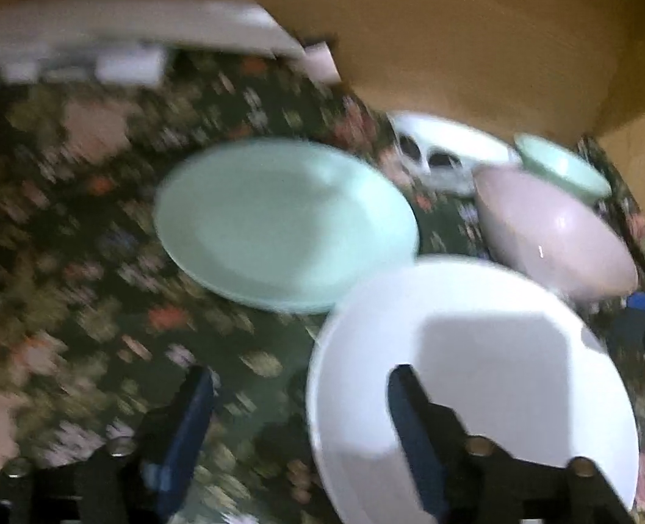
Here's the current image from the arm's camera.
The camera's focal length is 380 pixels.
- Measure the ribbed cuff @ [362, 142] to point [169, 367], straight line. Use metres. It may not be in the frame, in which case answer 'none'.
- none
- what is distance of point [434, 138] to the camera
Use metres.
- About 0.406 m
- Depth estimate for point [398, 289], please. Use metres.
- About 0.197 m
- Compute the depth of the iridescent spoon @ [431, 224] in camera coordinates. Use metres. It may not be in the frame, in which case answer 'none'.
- none
